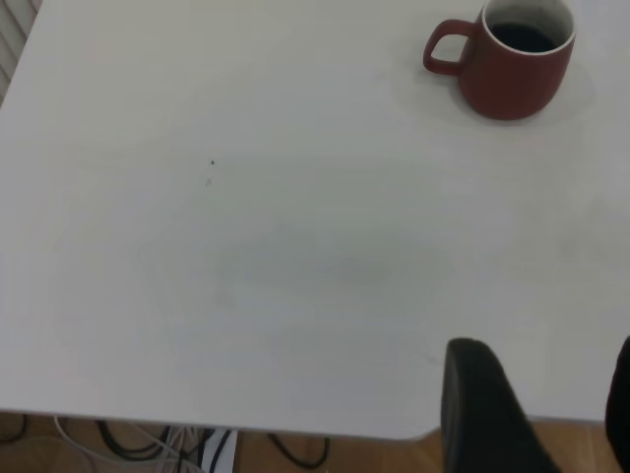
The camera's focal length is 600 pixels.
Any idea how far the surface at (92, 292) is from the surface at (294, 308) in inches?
6.9 in
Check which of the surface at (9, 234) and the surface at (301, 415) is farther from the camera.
the surface at (9, 234)
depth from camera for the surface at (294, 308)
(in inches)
20.1 in
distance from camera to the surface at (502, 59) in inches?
20.9 in
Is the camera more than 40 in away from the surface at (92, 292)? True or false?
false
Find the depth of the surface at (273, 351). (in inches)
19.5 in
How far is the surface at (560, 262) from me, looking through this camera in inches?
20.6 in
